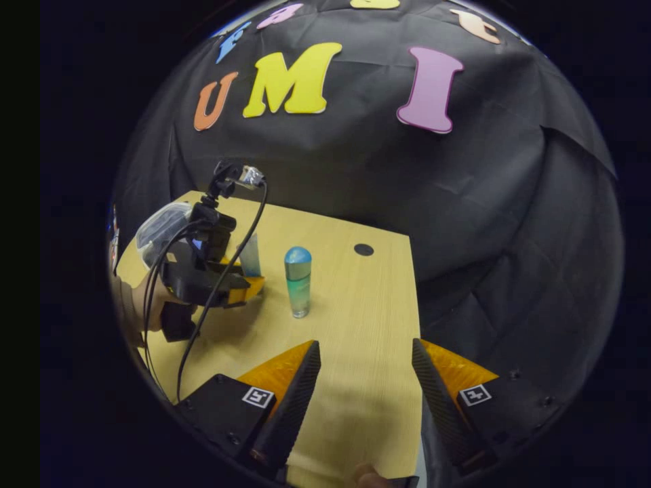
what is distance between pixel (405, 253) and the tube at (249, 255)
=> roughly 45.7 cm
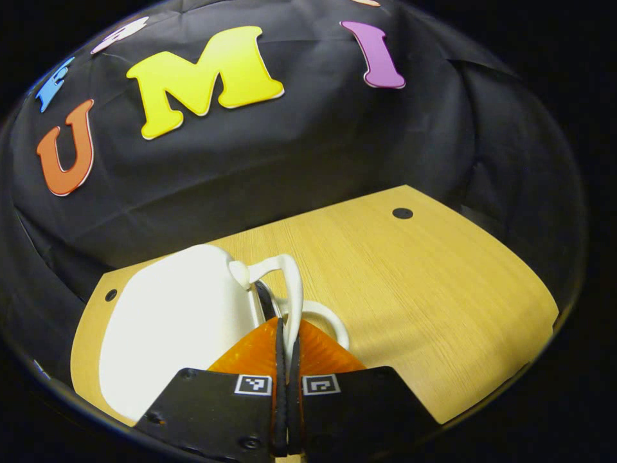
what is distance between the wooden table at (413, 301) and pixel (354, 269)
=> roughly 13.2 cm
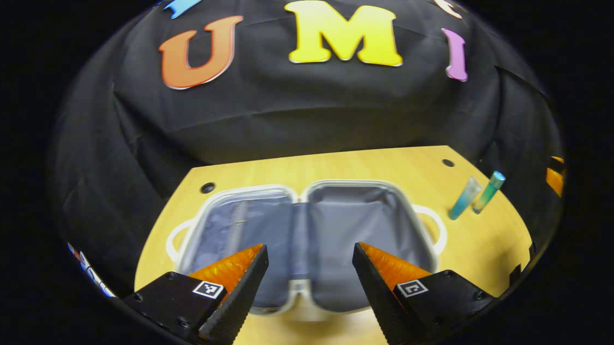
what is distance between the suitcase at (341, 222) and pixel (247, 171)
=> roughly 35.3 cm
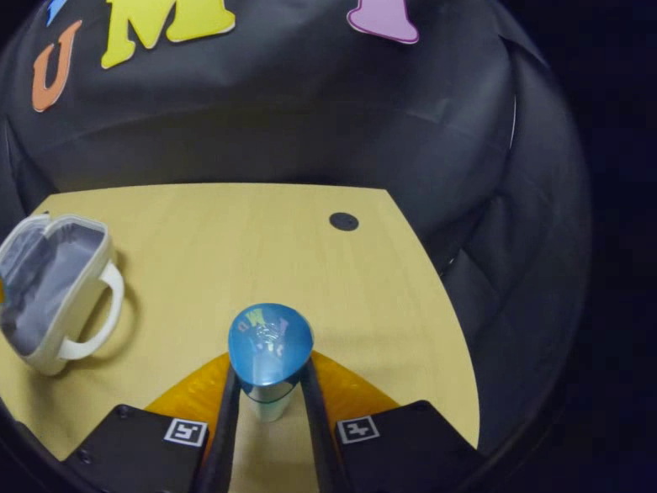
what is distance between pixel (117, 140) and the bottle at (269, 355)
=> roughly 70.2 cm
